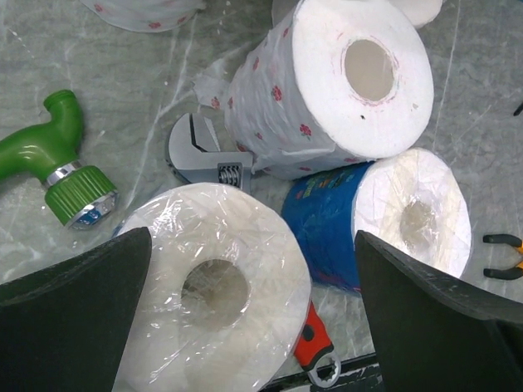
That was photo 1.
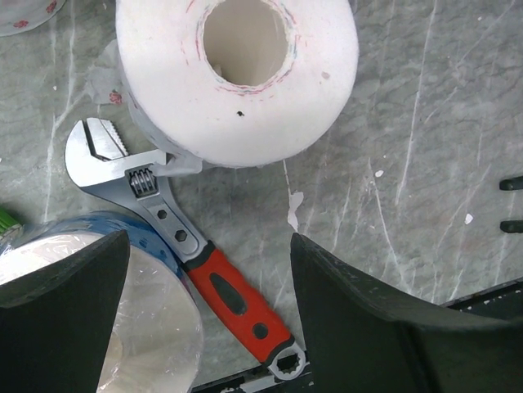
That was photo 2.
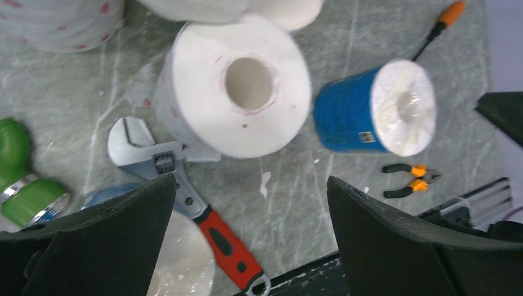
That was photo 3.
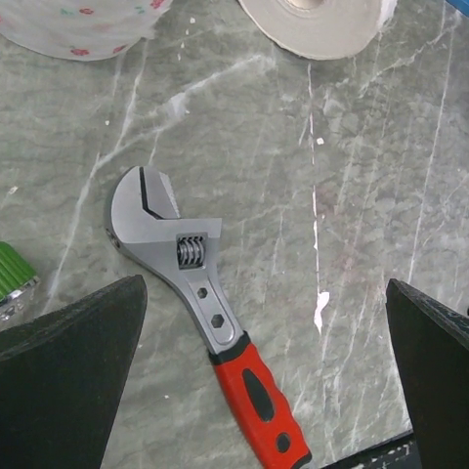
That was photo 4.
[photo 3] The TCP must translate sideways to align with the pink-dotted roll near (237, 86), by 1.2 cm left.
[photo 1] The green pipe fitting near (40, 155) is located 15.2 cm from the end effector's fingertips.
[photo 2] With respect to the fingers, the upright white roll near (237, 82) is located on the right.
